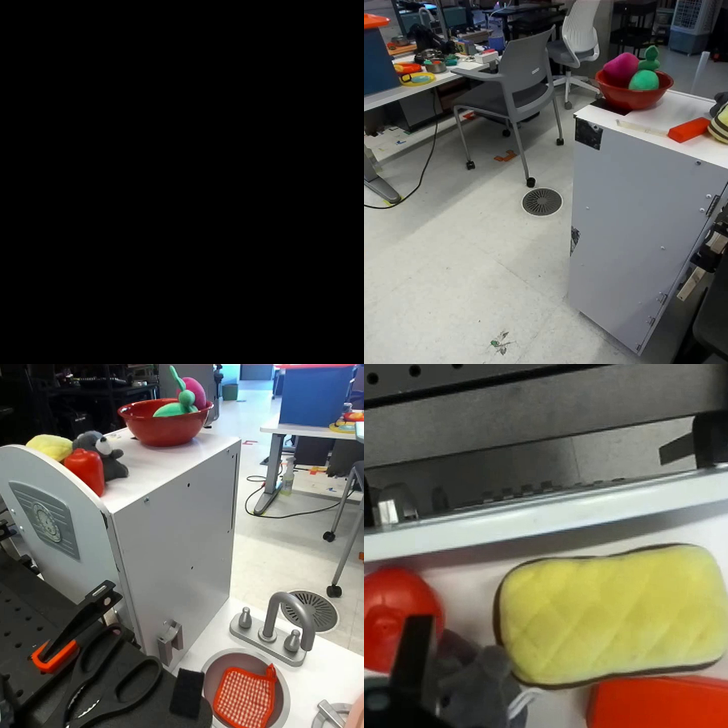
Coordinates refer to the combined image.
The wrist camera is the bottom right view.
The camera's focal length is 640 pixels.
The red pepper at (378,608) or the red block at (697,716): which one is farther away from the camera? the red block
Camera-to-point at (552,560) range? 237 millimeters
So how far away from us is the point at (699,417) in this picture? 469 millimeters
